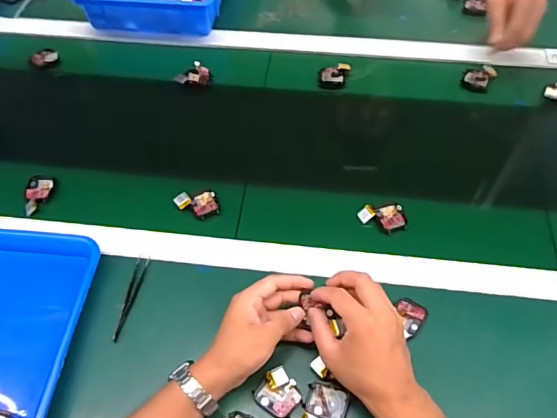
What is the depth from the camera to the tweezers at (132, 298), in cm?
55.4
